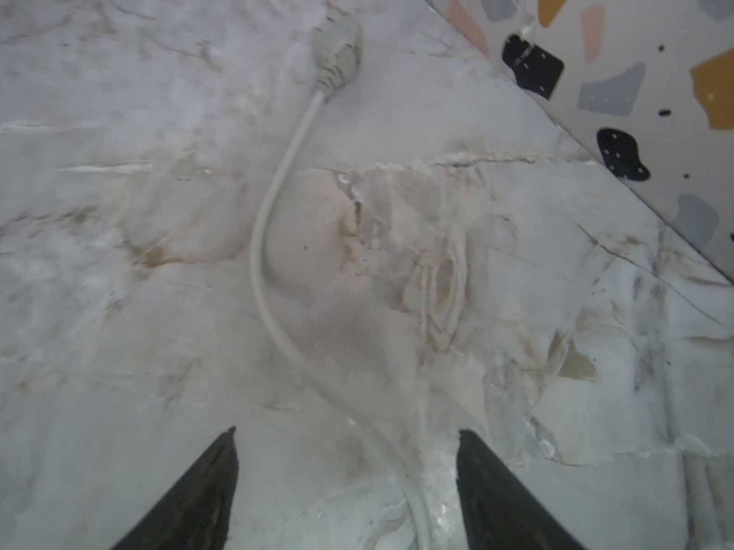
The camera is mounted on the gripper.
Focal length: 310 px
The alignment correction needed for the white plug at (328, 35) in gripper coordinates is 0.017 m to the left and 0.134 m up.
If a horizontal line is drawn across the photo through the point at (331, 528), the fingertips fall above it.
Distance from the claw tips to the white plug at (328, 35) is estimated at 0.258 m.
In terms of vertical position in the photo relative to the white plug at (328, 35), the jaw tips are further down.
